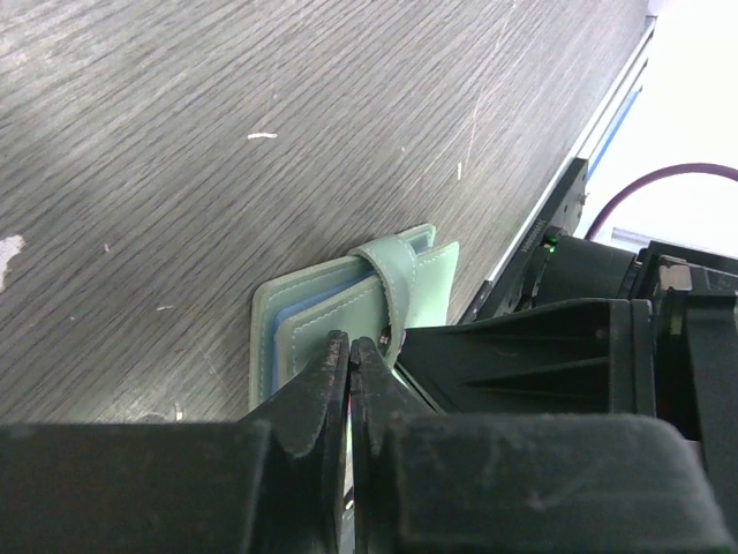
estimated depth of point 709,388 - 110 mm.
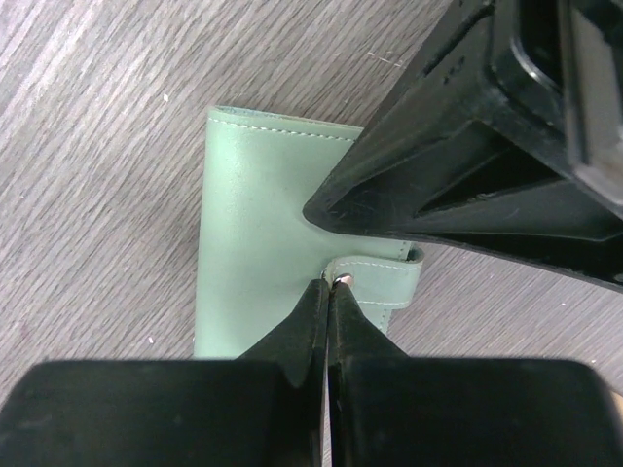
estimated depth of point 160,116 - 134 mm.
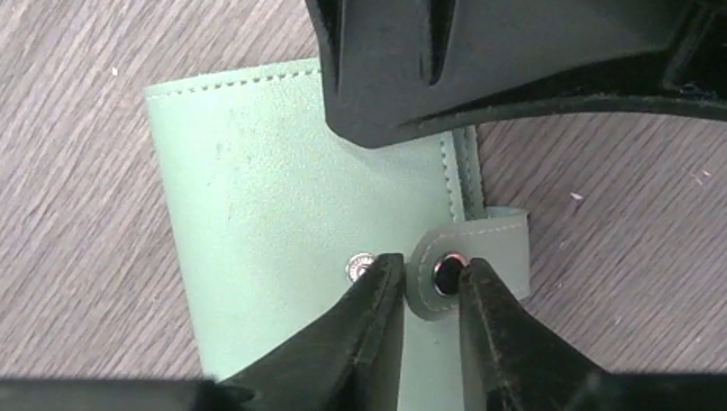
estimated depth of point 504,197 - 176 mm.
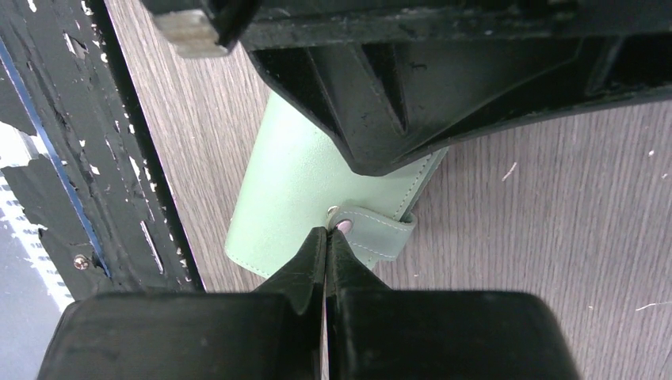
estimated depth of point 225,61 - 155 mm.
